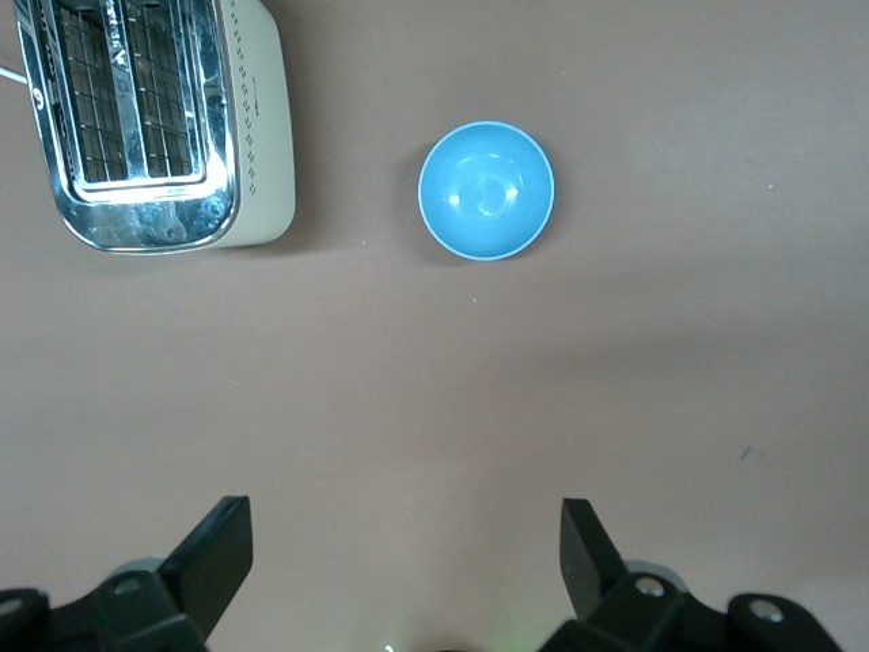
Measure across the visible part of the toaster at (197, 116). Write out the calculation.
Actual size ~ 21.5 cm
Opposite edges: (39, 131), (289, 108)
Apparent size = sqrt((289 - 39)**2 + (131 - 108)**2) = 251 px
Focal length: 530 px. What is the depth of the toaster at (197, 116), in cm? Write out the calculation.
Depth = focal length * actual size / apparent size = 530 * 21.5 / 251 = 45.4 cm
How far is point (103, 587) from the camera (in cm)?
10.6
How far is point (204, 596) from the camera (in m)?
0.123
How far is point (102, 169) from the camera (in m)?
0.427
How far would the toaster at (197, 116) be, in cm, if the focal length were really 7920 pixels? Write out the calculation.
Depth = focal length * actual size / apparent size = 7920 * 21.5 / 251 = 678.4 cm
